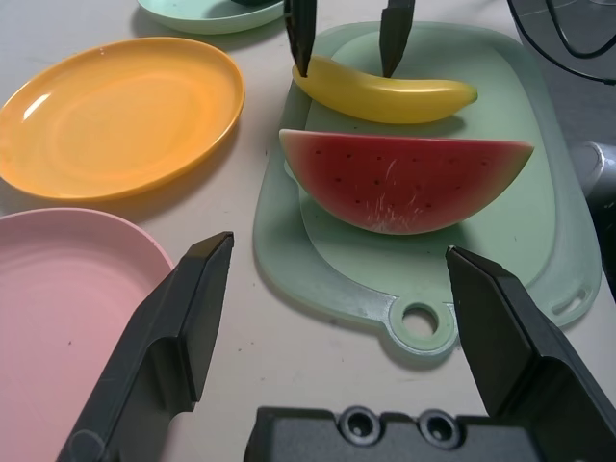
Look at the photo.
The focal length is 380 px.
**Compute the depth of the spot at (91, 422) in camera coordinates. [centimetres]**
Around 6.1 centimetres

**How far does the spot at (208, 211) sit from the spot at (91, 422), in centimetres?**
Around 20.5 centimetres

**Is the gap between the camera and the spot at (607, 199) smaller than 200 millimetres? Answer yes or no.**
No

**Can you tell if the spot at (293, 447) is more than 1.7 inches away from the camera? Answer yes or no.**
Yes

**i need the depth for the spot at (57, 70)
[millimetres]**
Around 337 millimetres

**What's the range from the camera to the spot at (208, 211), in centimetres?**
Around 25.8 centimetres

